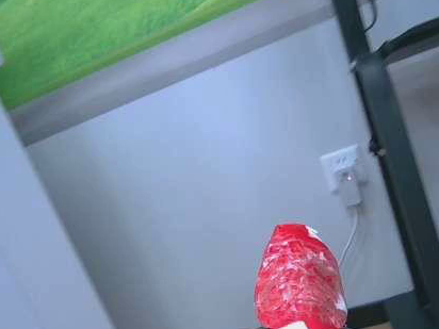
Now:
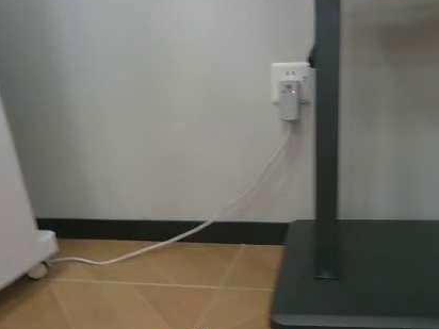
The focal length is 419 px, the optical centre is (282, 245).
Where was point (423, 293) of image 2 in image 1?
out of view
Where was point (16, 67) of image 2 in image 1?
[82, 232]
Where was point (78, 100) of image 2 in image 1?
[144, 244]
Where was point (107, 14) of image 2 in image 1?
[154, 161]
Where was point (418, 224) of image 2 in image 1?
out of view
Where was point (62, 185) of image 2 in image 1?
[145, 327]
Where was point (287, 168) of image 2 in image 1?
[362, 249]
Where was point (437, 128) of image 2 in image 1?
out of view
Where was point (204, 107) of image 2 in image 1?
[265, 215]
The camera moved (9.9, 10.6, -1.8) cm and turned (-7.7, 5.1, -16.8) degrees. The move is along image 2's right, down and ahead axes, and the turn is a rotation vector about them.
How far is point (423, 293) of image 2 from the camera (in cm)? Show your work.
Match in image 1: out of view, so can't triangulate
Depth ≈ 67.4 cm
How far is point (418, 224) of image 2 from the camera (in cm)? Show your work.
Match in image 1: out of view, so can't triangulate
Depth ≈ 94.6 cm
